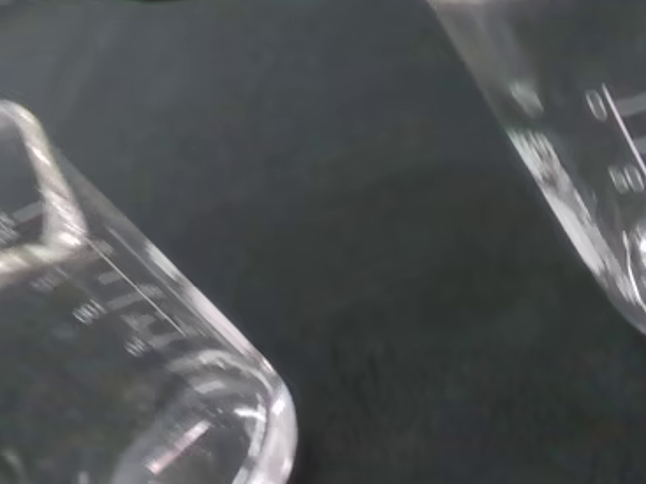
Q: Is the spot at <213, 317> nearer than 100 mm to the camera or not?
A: Nope
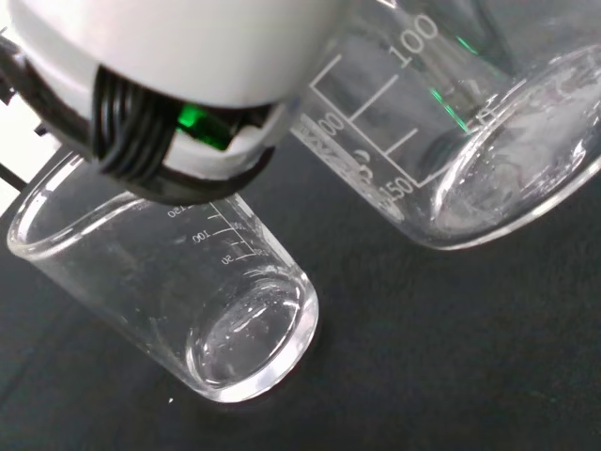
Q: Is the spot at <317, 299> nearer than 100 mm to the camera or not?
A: Nope
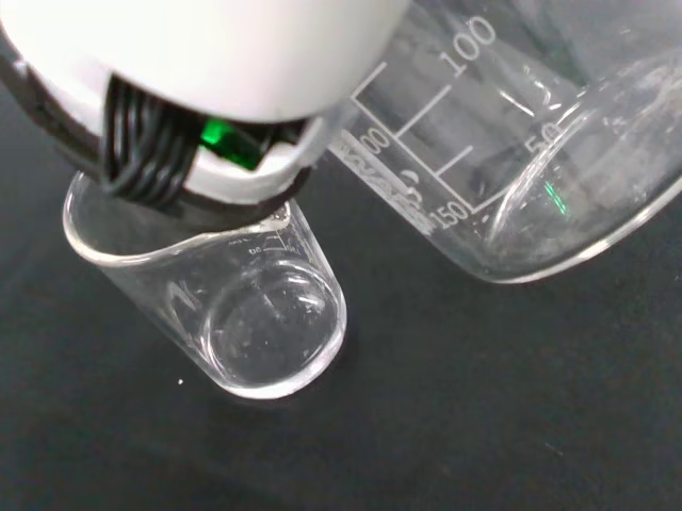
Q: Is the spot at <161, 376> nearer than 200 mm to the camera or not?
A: Nope
